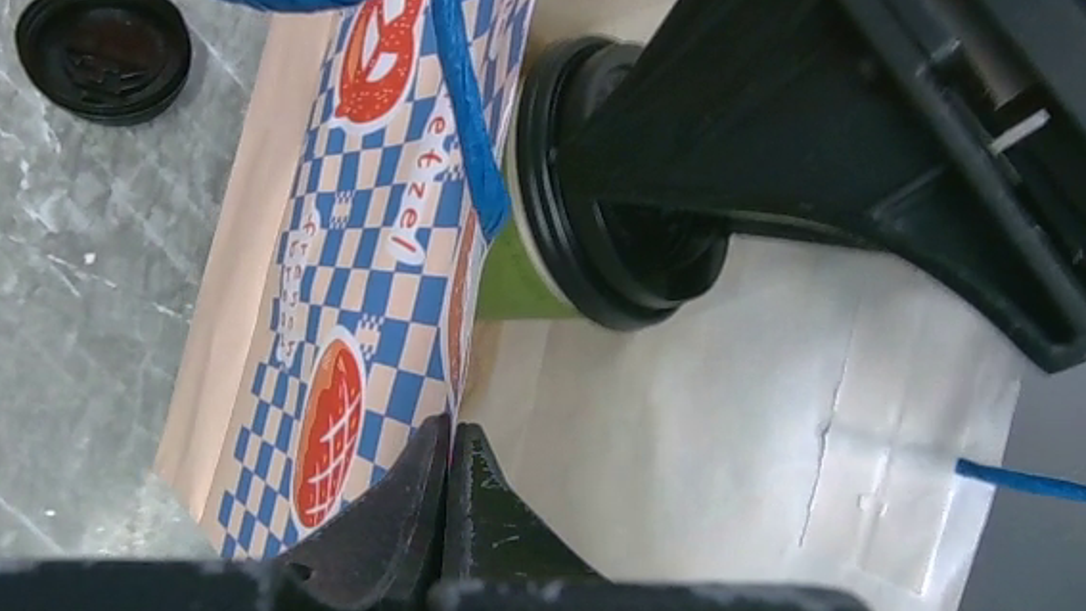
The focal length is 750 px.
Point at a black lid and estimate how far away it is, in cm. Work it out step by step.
Location: (102, 45)
Edges: (18, 51), (190, 51)
Size in the image = 190 − 18 = 172 px
Actual size ≈ 9.3 cm
Depth = focal length × actual size ÷ size in the image = 750 × 9.3 ÷ 172 = 40.6 cm
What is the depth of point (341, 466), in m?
0.180
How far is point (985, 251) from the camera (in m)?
0.122
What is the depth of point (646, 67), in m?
0.175
